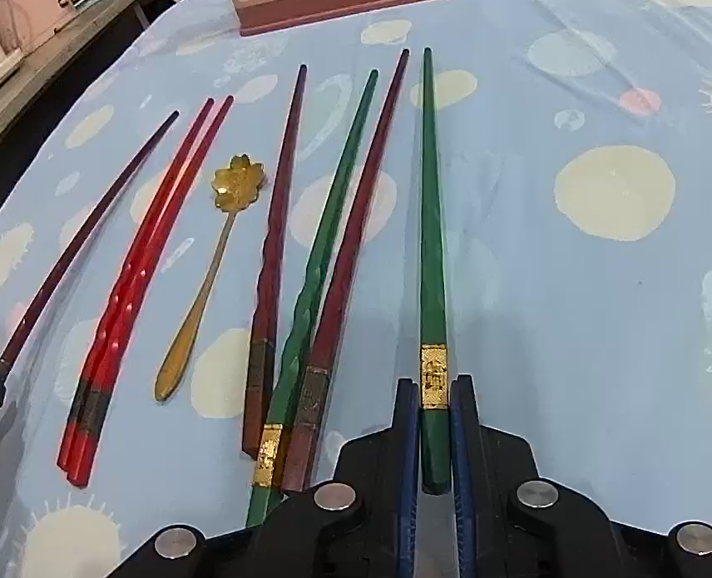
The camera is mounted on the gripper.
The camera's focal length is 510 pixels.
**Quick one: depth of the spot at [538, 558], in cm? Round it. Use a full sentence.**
The spot at [538, 558] has a depth from the camera of 6 centimetres.

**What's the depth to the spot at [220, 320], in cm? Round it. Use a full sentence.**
The spot at [220, 320] has a depth from the camera of 19 centimetres.

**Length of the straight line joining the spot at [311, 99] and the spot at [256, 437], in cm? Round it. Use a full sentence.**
The direct distance between the spot at [311, 99] and the spot at [256, 437] works out to 19 centimetres.

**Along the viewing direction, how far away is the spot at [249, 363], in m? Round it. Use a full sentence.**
The spot at [249, 363] sits 0.17 metres from the camera.

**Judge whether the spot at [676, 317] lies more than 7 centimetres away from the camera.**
Yes.

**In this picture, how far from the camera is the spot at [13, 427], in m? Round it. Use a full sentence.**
The distance between the lens and the spot at [13, 427] is 0.20 metres.

